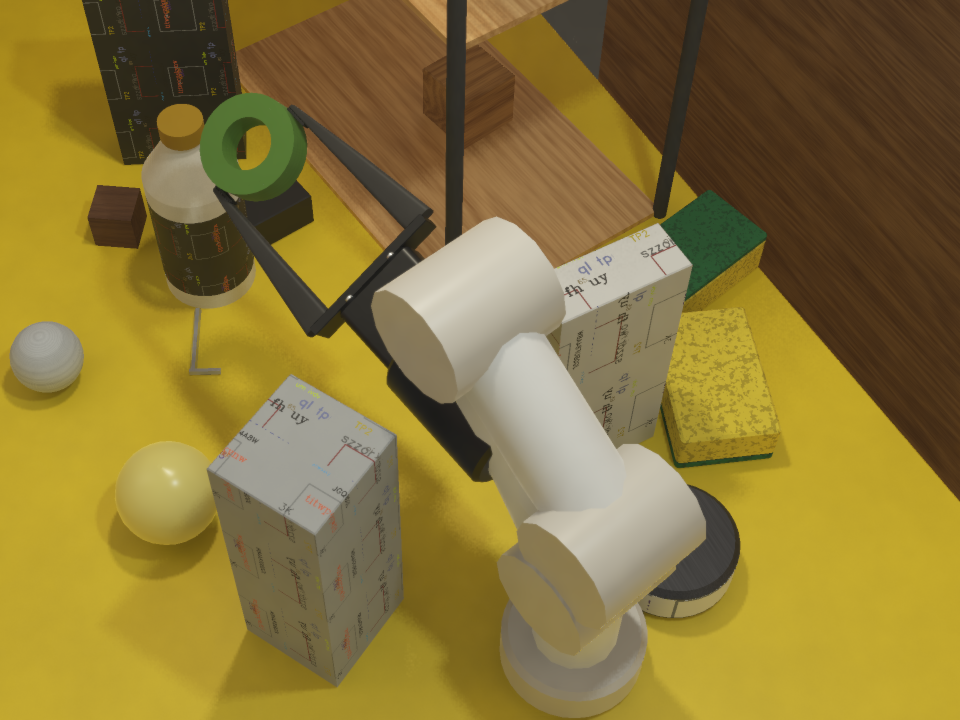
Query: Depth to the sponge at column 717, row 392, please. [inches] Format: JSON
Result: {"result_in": 39.1}
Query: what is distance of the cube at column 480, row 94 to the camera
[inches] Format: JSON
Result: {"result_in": 44.2}
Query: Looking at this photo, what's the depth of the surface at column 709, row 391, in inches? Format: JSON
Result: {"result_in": 39.1}
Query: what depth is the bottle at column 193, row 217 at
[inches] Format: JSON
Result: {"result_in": 38.8}
